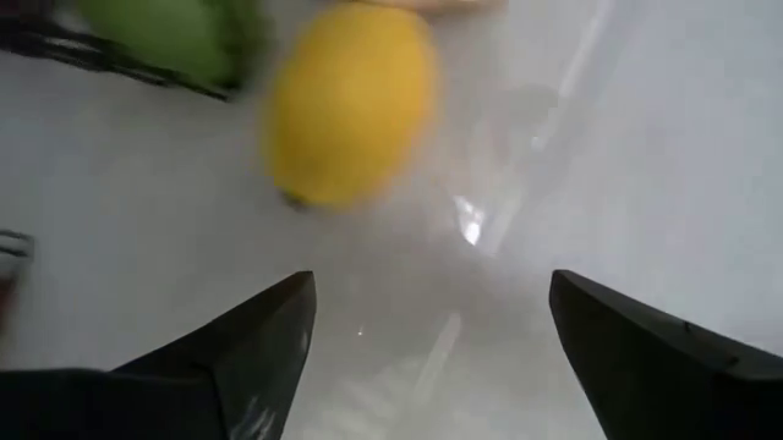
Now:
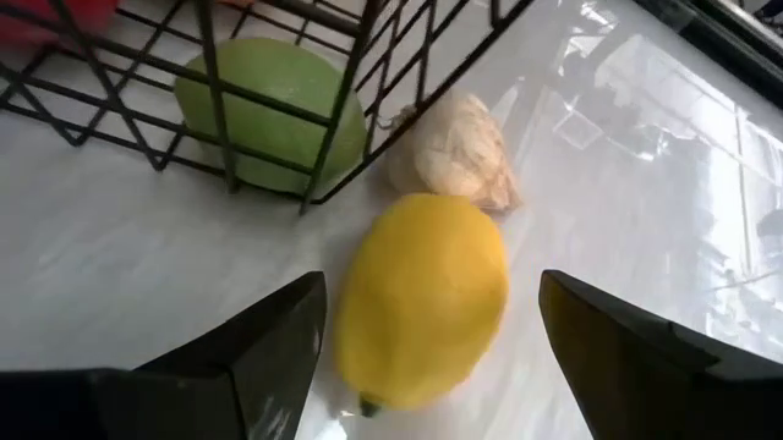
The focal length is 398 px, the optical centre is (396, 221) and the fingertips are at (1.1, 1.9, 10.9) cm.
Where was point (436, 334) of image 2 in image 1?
[330, 139]
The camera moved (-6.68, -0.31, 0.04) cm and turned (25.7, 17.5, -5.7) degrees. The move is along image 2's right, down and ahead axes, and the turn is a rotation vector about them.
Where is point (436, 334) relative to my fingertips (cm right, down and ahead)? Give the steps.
In image 1: (330, 139)
Lens distortion: small
Corrected for the turn = (330, 139) rotated by (-25.7, -17.5, 5.7) degrees = (192, 309)
Shift in x = 192 - 436 = -244 px
Pixels from centre = 192 - 396 = -204 px
Depth = (focal length * move right - pixels from centre * move ahead) / shift = (398 * (-6.68) - (-204) * 0.04) / (-244) = (-2658.64 - (-8.16)) / (-244) = -2650.48 / (-244) = 10.9 cm
Right of the camera = (x - centre x) * depth / focal length = (436 - 396) * 10.9 / 398 = 1.1 cm
Down from the camera = (y - centre y) * depth / focal length = (334 - 221) * 10.9 / 398 = 3.1 cm
Offset = (right, down, depth) - fingertips = (1.1, 3.1, 10.9) - (1.1, 1.9, 10.9) = (0.0, 1.2, 0.0) cm
Is that point where the fingertips would close? maybe
